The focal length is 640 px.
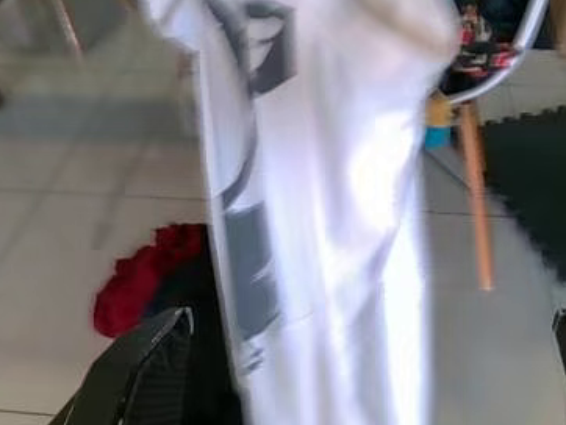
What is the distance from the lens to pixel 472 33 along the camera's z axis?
2.993 feet

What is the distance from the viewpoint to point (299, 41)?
12.36 inches

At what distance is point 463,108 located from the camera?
3.493 ft

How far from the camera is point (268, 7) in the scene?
310 mm

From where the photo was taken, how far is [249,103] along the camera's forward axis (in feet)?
1.056

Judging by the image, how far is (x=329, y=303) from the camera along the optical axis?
0.366 m

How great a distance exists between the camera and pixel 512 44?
909 millimetres

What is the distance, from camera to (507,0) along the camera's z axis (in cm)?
91.3
